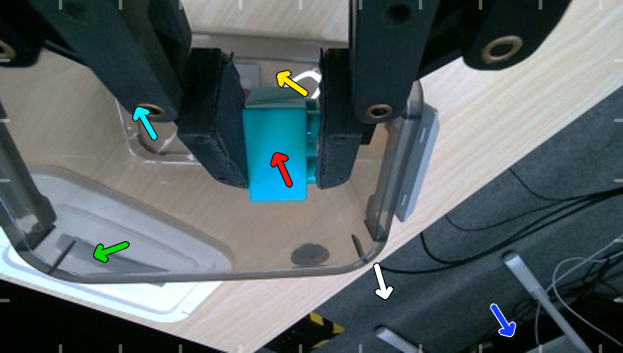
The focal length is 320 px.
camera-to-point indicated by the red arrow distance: 10.1 cm
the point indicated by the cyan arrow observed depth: 6.9 cm
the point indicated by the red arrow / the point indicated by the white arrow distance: 160.8 cm
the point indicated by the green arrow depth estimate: 22.1 cm
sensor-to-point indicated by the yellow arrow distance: 28.2 cm
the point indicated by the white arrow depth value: 154.9 cm
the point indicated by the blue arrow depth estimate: 188.2 cm
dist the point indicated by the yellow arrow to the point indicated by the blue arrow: 225.2 cm
